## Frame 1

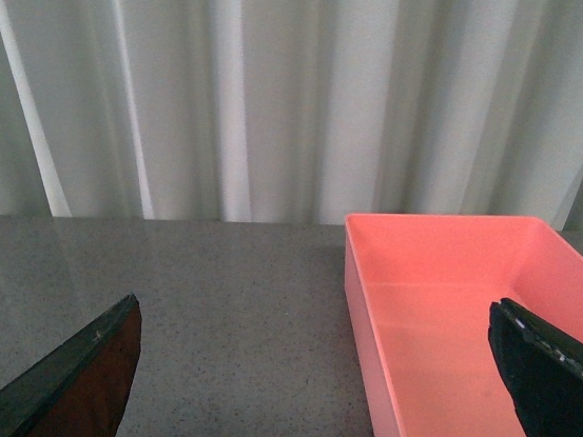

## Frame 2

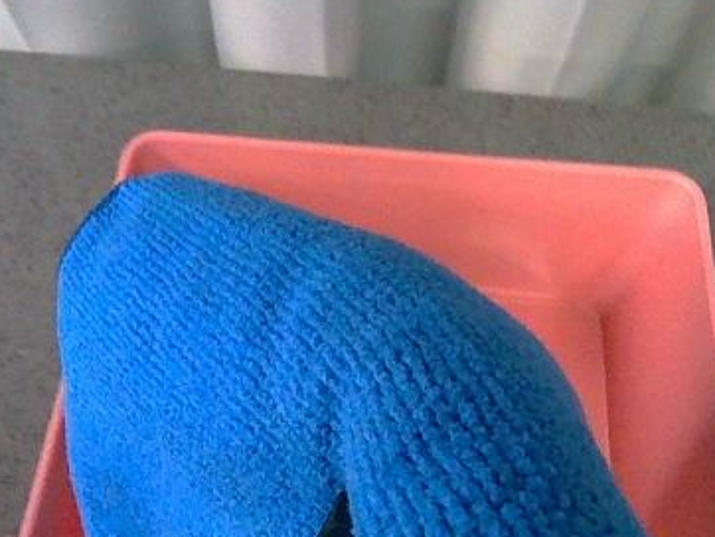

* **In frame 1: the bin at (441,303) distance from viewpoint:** 54.6 cm.
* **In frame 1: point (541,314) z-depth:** 52.6 cm.
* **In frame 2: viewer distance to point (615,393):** 40.9 cm.
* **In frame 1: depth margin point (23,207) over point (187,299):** 19.2 cm.
